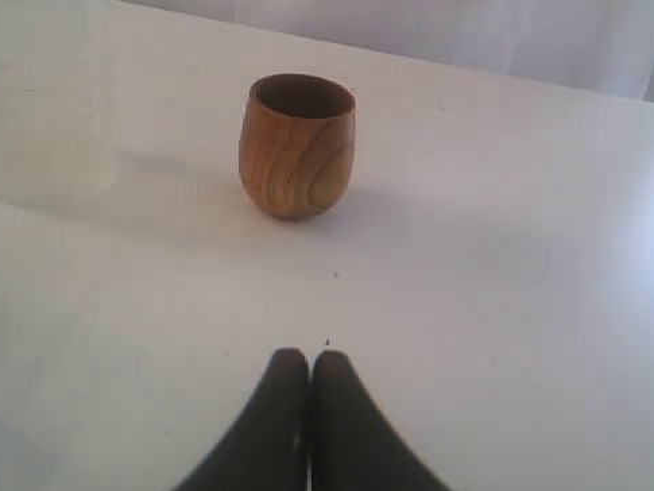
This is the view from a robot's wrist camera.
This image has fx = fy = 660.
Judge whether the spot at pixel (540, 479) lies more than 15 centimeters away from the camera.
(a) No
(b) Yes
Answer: b
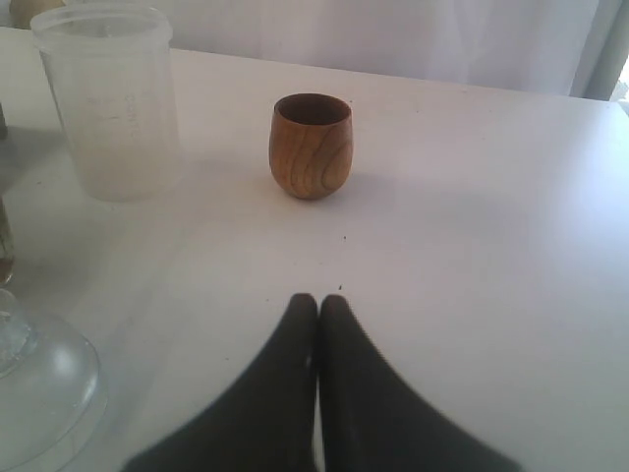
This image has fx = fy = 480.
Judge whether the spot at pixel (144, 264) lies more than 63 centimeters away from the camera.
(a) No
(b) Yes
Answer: a
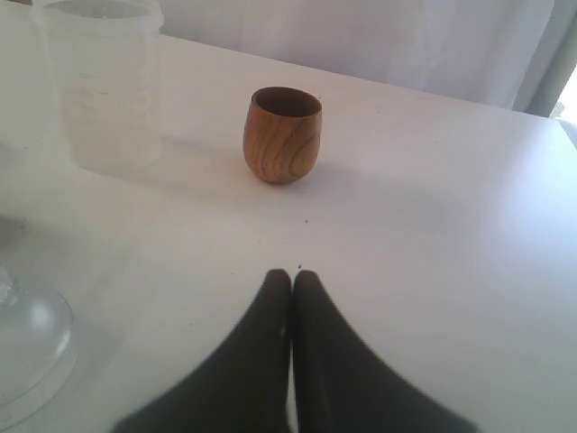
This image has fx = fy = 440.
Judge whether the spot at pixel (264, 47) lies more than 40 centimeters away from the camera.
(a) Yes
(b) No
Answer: a
